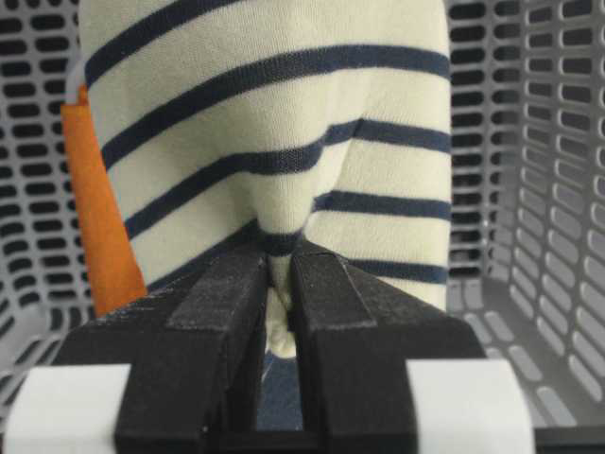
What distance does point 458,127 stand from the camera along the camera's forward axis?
0.420 meters

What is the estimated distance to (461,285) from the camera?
45.4 cm

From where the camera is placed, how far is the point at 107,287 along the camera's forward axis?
333mm

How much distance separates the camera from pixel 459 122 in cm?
42.0

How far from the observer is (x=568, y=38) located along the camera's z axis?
354 mm

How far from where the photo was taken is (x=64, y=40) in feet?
1.231

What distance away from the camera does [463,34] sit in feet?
1.307

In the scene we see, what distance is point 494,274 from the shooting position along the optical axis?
0.447 meters
